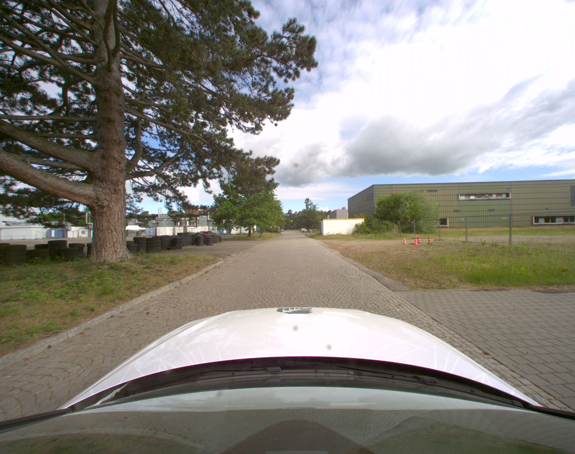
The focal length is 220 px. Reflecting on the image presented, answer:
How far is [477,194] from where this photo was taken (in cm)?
4594

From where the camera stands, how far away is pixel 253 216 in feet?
100

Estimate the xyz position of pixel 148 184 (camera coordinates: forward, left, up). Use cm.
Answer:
(1360, 904, 254)

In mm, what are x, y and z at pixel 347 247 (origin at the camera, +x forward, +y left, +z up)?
(16285, -4219, -1595)

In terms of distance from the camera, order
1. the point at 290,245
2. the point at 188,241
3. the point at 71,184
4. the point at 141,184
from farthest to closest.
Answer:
the point at 188,241 > the point at 290,245 > the point at 141,184 > the point at 71,184

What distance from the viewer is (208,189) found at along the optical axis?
11.5m

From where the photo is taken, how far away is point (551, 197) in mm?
45491

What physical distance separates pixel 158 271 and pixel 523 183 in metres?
66.9

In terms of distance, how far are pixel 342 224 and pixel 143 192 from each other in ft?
81.4

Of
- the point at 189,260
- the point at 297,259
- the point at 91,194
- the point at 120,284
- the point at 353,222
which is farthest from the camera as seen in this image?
the point at 353,222

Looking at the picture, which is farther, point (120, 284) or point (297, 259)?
point (297, 259)

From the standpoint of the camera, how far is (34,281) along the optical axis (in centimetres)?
565

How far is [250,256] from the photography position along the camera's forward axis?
12435 mm

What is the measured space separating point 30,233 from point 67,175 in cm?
8536

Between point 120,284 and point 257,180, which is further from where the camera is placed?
point 257,180

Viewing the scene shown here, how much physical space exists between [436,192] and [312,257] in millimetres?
46727

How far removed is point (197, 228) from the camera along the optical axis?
6732 cm

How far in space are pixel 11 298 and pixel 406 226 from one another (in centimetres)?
3437

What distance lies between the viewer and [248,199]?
3105cm

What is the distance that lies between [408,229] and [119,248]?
32.8 metres

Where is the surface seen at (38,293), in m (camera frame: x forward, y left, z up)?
(4.53, 5.33, -1.41)

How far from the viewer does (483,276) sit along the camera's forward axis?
5.61 m

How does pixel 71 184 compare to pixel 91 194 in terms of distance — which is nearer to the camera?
pixel 71 184
